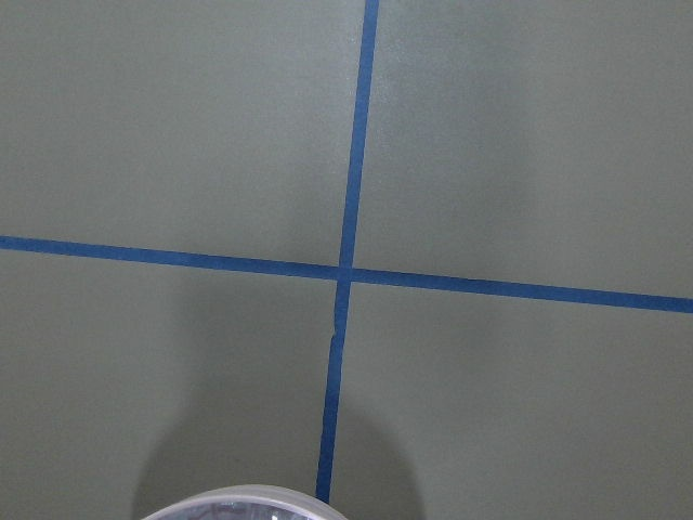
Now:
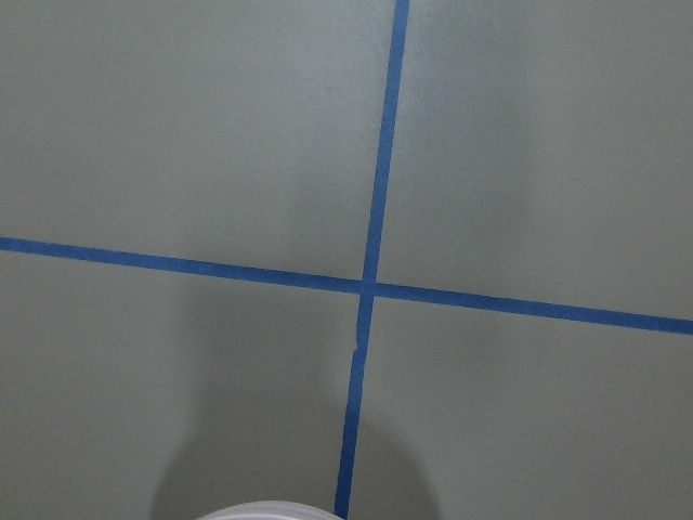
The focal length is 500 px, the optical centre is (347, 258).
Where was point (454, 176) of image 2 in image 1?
[427, 160]
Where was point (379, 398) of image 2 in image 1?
[358, 382]
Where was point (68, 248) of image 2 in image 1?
[49, 242]
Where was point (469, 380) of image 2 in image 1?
[446, 362]
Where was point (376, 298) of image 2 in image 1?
[352, 283]
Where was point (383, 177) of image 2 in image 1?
[358, 163]
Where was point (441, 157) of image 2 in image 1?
[414, 142]
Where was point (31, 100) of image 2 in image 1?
[10, 97]
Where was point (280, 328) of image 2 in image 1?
[259, 316]
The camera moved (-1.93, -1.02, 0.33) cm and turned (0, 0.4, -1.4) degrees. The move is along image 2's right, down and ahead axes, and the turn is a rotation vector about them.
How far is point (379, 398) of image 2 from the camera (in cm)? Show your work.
Same point in image 1: (358, 382)
Lens distortion: small
With the camera's turn undone = (358, 382) rotated by (0, -0.4, 1.4) degrees = (351, 382)
Parallax in x = 351 - 379 = -28 px
Pixels from centre = 351 - 347 = 4 px
Depth = (focal length * move right - pixels from centre * move ahead) / parallax = (500 * (-1.93) - 4 * 0.33) / (-28) = (-965 - 1.32) / (-28) = -966.32 / (-28) = 34.5 cm
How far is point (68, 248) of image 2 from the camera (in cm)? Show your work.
Same point in image 1: (49, 242)
Lens distortion: small
With the camera's turn undone = (49, 242) rotated by (0, -0.4, 1.4) degrees = (45, 235)
Parallax in x = 45 - 68 = -23 px
Pixels from centre = 45 - 347 = -302 px
Depth = (focal length * move right - pixels from centre * move ahead) / parallax = (500 * (-1.93) - (-302) * 0.33) / (-23) = (-965 - (-99.66)) / (-23) = -865.34 / (-23) = 37.6 cm
